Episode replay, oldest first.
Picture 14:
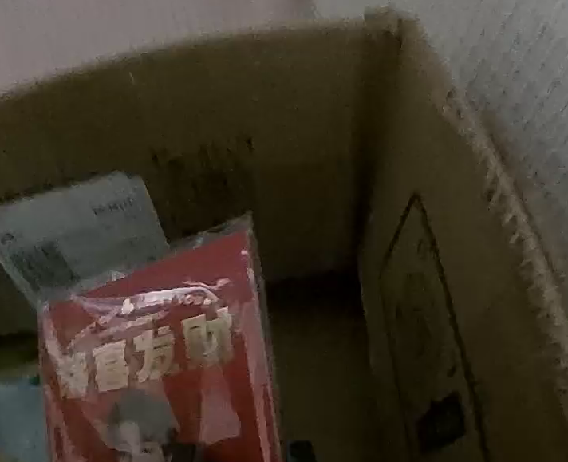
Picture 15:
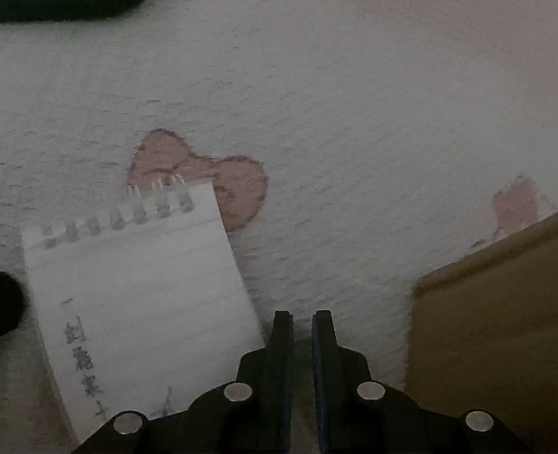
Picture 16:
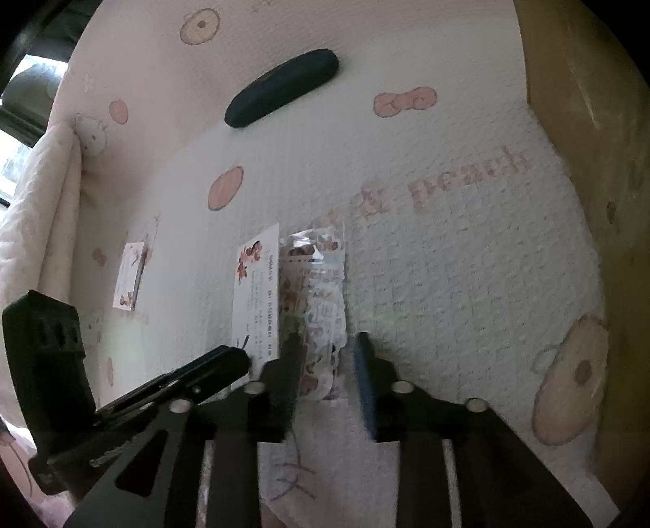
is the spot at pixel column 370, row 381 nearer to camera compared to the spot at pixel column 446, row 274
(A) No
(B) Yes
(B)
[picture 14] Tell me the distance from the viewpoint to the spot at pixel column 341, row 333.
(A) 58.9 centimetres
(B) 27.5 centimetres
(B)
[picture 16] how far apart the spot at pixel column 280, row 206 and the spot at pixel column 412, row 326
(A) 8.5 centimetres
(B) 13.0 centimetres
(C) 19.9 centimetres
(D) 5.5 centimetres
(B)
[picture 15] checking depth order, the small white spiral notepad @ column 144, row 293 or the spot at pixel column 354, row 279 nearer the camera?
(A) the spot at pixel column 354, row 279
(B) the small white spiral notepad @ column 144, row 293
(B)
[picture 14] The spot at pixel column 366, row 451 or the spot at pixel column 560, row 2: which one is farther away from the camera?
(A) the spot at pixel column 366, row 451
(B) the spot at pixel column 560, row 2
(A)
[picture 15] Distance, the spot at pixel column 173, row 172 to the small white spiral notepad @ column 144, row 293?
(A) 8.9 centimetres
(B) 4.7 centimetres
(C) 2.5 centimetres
(B)
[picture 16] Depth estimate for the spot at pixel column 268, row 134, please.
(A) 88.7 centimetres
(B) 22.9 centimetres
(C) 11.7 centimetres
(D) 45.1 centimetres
(B)
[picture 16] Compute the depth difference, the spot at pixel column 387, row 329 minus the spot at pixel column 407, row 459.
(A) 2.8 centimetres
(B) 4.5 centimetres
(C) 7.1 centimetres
(C)
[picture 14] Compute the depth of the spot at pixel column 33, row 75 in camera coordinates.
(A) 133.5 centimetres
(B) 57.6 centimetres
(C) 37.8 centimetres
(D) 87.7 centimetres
(C)
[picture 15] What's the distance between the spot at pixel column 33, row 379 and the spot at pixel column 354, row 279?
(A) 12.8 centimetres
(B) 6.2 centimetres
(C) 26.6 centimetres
(A)
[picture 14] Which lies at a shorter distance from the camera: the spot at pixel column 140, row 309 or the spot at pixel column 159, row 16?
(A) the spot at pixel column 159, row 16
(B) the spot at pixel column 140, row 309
(B)
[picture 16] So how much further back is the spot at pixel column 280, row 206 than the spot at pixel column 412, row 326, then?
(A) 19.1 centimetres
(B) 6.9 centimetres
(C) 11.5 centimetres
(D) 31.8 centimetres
(B)
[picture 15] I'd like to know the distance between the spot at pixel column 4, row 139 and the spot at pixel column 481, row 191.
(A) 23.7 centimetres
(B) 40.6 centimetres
(A)
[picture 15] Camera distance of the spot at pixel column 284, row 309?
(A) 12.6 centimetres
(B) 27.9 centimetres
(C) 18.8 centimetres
(A)
